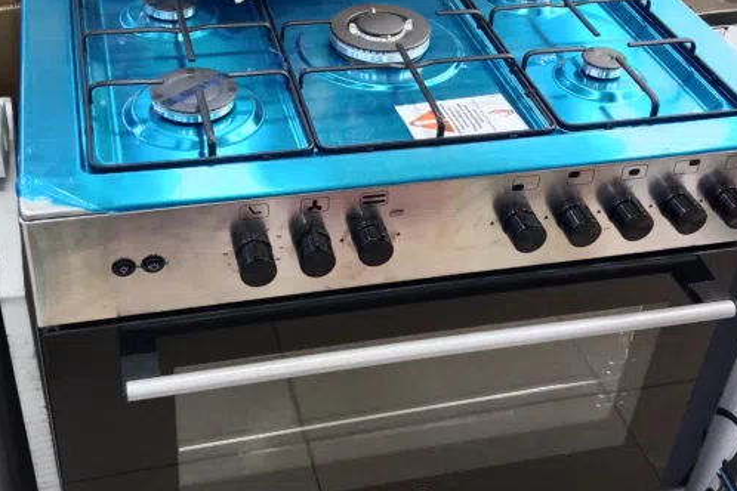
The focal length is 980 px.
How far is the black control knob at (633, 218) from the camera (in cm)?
109.3
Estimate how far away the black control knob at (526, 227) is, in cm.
106.3
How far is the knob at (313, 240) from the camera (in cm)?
101.8
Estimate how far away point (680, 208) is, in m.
1.10
